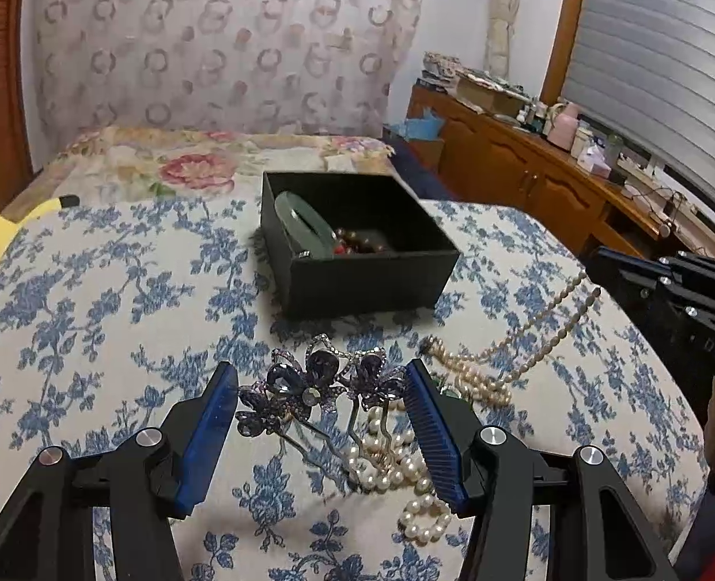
Give the pixel coordinates of the blue-flowered tablecloth.
[103, 301]
Can you tell how far pixel [116, 346] is from the camera? Reply in plain English.
19.3 centimetres.
Could you tell me how far apart the open black box at [363, 284] and pixel [64, 317] really are? Reply in plain English.
I get 22.4 centimetres.
Does the photo show a purple flower hair comb? Answer yes or no.
yes
What's the camera depth reading for pixel [385, 176]? Reply in plain English.
Pixel [385, 176] sits about 33.6 centimetres away.
